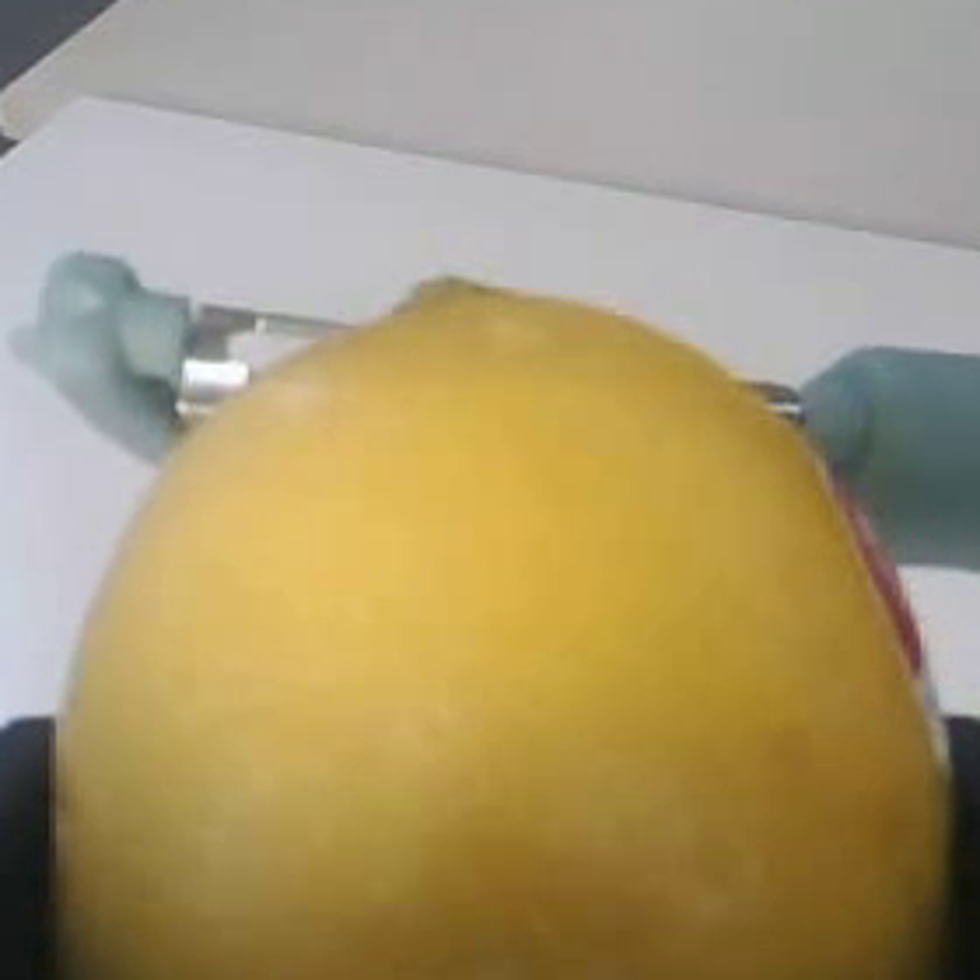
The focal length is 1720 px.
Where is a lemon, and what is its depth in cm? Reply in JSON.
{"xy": [502, 803], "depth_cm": 8.8}
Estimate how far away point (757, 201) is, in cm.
74.9
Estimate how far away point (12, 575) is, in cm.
55.8
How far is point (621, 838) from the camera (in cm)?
8.8
